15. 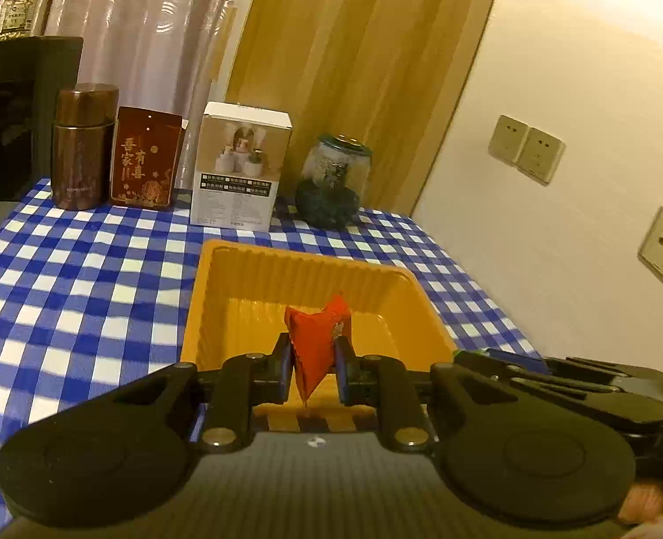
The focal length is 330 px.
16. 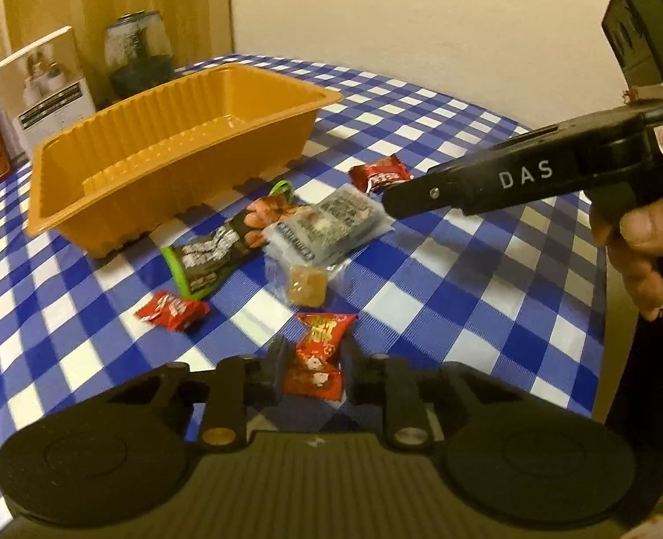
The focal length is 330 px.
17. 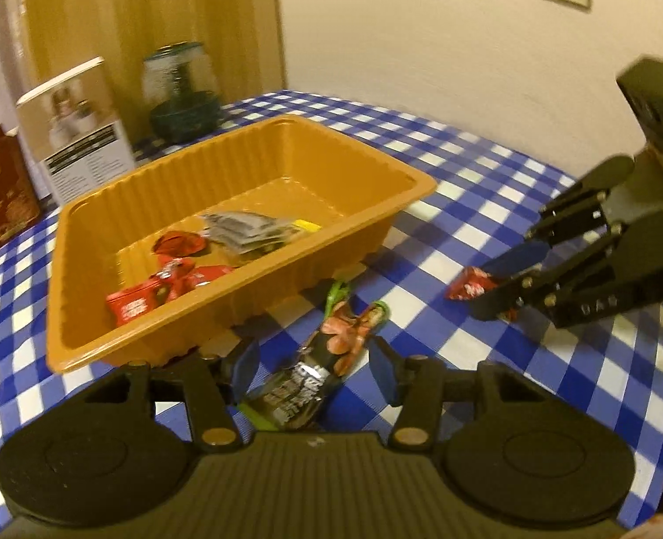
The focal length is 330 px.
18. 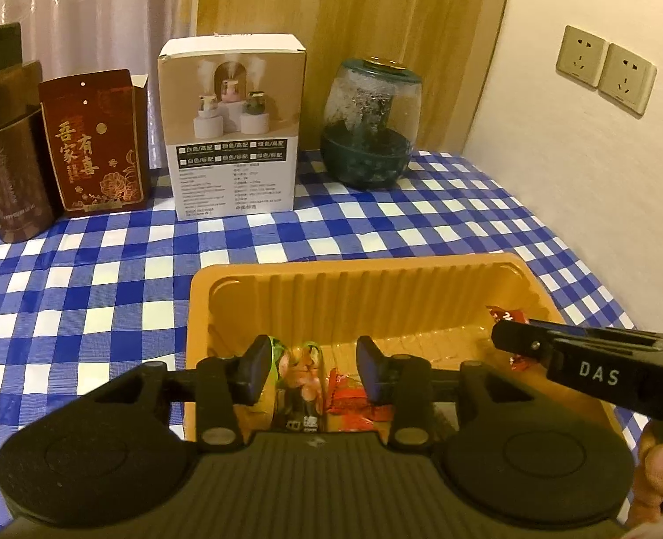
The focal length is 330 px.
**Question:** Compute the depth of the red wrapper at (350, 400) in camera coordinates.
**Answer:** 20.2cm.

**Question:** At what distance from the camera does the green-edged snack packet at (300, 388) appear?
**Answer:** 19.6cm.

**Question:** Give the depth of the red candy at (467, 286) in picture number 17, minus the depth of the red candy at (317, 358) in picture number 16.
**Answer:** 6.7cm.

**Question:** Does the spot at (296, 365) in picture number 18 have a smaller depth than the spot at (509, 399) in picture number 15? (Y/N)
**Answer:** N.

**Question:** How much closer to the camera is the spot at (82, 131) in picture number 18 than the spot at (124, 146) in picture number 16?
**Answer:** 6.9cm.

